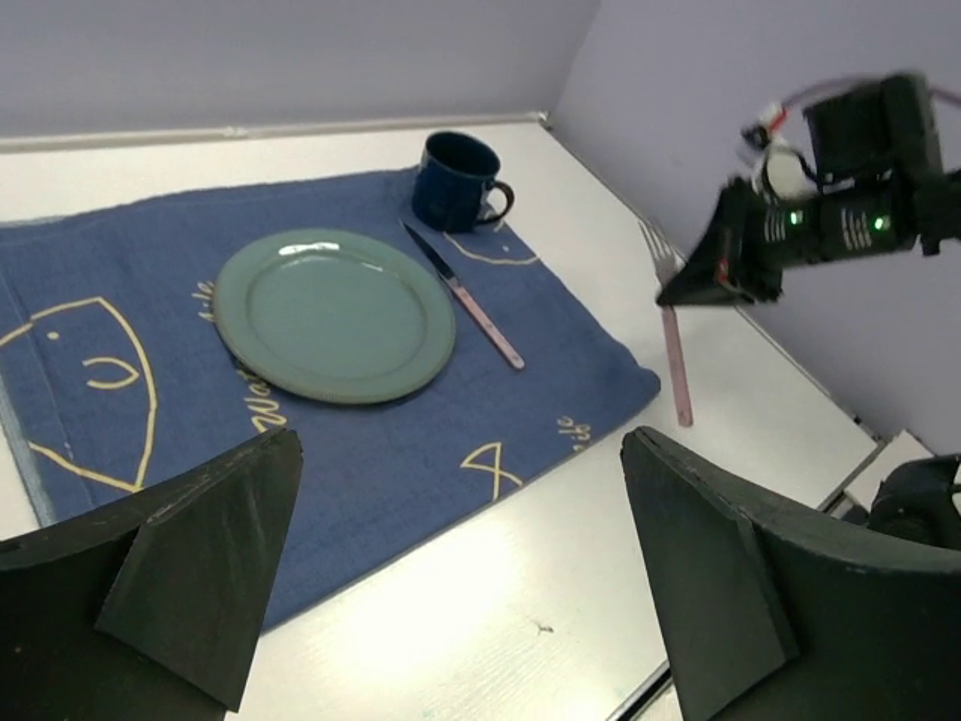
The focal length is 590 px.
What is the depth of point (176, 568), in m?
0.091
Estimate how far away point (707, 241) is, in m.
0.513
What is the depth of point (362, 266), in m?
0.597
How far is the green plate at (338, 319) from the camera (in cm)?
52.2
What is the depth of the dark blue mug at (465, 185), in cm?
69.8
